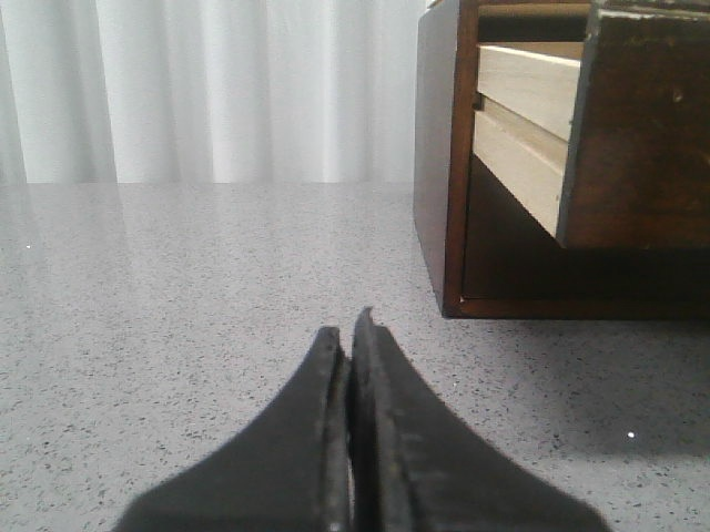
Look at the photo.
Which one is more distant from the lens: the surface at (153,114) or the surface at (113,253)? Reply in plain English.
I think the surface at (153,114).

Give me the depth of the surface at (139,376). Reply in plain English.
Approximately 0.308 m.

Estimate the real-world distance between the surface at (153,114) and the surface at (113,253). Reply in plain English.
Roughly 0.297 m.

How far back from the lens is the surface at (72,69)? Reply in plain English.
That's 0.719 m.

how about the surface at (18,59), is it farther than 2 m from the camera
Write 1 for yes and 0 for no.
0

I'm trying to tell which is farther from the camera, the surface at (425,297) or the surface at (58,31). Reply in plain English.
The surface at (58,31) is farther.

